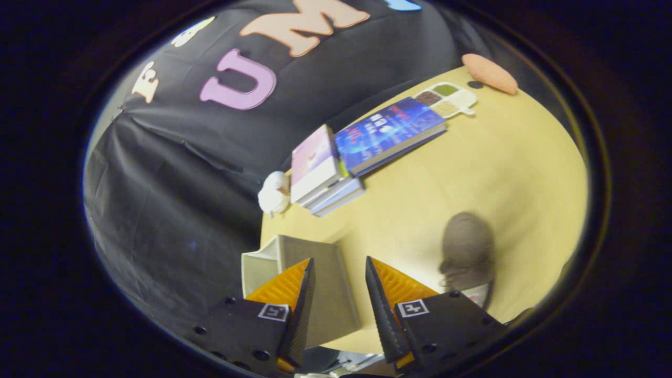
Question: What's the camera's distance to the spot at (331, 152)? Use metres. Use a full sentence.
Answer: Measured from the camera, the spot at (331, 152) is 0.419 metres away.

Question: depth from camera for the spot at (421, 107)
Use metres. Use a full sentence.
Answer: The spot at (421, 107) appears at a camera distance of 0.353 metres.

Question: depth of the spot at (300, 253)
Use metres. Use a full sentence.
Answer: The distance from the camera to the spot at (300, 253) is 0.284 metres.

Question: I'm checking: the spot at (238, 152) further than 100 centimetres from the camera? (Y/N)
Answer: N

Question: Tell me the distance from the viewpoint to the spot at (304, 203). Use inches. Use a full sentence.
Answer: The estimated depth of the spot at (304, 203) from the camera is 17.0 inches.

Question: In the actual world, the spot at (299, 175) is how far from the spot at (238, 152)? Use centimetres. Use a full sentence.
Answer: A string stretched from the spot at (299, 175) to the spot at (238, 152) would measure 55.0 centimetres.

